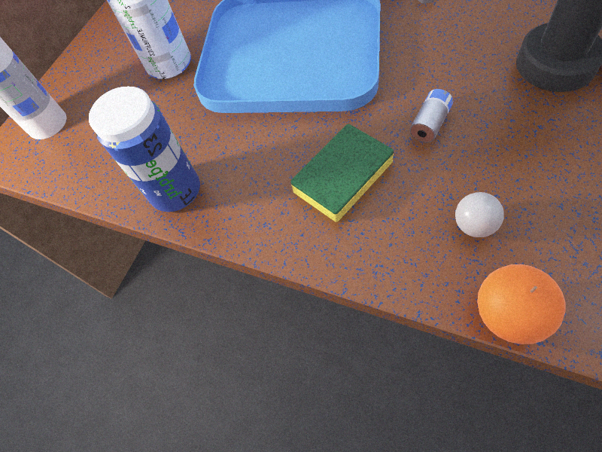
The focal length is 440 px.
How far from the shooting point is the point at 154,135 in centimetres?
44.8

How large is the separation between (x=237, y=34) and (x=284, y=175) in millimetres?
284

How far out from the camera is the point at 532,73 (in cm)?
56.4

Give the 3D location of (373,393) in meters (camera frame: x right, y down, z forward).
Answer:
(0.167, 0.385, 1.018)

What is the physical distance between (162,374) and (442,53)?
3.105 ft

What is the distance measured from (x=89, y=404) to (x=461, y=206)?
40.78 inches

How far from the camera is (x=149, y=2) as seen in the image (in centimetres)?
56.7

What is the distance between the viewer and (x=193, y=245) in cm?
53.0

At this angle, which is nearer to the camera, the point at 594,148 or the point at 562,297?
the point at 562,297

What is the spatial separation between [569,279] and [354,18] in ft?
1.56

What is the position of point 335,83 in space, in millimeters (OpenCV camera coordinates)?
(48, -199, 620)

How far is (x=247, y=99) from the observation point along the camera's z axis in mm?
627

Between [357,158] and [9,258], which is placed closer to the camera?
[357,158]

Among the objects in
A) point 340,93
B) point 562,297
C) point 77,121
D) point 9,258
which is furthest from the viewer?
point 9,258

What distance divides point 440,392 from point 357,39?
0.77 meters

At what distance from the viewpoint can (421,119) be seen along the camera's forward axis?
535 mm

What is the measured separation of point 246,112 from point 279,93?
55 mm

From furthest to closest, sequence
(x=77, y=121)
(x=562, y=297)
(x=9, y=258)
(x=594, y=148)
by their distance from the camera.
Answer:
1. (x=9, y=258)
2. (x=77, y=121)
3. (x=594, y=148)
4. (x=562, y=297)

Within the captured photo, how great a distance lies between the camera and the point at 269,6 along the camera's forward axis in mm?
719

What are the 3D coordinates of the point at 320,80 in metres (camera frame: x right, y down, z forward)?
(0.027, -0.206, 0.627)

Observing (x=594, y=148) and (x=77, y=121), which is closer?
(x=594, y=148)

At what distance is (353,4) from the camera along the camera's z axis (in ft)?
2.28

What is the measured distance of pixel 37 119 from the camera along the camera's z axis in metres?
0.62
